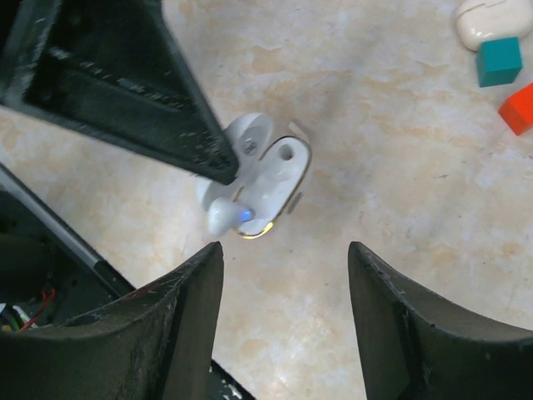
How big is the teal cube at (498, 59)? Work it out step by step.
Physical size ≈ 3.3 cm
Endpoints: (495, 39), (502, 84)
Apparent size = √((502 − 495)² + (84 − 39)²) = 46 px
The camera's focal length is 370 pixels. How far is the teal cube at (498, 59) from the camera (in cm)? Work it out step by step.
Distance = focal length × physical size ÷ apparent size = 370 × 3.3 ÷ 46 = 26.5 cm
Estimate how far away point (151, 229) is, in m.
0.34
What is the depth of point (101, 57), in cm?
13.5
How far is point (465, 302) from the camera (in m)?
0.27
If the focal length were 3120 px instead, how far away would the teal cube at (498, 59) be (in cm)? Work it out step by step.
Distance = focal length × physical size ÷ apparent size = 3120 × 3.3 ÷ 46 = 223.8 cm
